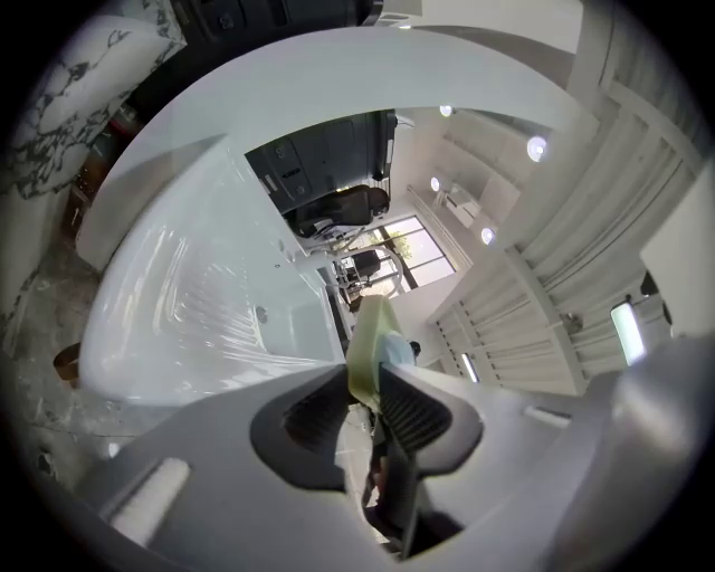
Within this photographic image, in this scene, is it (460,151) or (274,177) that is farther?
(460,151)

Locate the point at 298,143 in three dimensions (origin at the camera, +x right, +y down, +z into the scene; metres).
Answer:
(-0.241, -0.554, 0.521)

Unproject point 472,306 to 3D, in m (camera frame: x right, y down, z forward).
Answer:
(2.314, 0.450, 3.116)

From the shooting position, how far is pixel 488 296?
2524 mm

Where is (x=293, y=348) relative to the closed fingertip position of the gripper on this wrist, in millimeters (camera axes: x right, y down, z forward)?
(-264, 187, 484)

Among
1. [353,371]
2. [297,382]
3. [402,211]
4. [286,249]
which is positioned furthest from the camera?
[402,211]

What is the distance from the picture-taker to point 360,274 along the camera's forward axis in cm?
322.6

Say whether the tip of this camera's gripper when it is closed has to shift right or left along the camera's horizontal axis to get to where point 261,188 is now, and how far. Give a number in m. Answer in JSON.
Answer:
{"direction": "left", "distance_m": 0.260}

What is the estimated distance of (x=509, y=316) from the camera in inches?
84.02

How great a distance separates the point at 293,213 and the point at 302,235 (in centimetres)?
25.2

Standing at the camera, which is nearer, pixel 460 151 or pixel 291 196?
pixel 291 196

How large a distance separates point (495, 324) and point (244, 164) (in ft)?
11.932

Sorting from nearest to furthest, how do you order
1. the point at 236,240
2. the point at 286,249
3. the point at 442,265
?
the point at 236,240 < the point at 286,249 < the point at 442,265

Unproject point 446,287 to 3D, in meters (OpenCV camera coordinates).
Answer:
(2.853, 0.086, 5.252)

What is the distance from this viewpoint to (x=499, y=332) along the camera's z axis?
2445mm

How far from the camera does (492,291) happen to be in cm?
239.5

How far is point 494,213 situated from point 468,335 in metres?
3.799

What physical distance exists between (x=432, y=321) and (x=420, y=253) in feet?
8.717

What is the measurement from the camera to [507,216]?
1.336 m

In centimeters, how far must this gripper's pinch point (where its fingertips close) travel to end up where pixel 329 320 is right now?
61.3

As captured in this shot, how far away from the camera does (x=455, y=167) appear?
185.33 inches

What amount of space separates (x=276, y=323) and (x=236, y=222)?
38.6 cm

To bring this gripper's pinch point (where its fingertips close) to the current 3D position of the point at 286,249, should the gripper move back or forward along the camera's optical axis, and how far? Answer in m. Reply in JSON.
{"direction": "forward", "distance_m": 0.392}

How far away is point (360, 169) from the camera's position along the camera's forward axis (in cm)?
75.9

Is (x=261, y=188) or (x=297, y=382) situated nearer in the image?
(x=297, y=382)

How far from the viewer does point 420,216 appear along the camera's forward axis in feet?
21.367

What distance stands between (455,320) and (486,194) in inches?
156.10
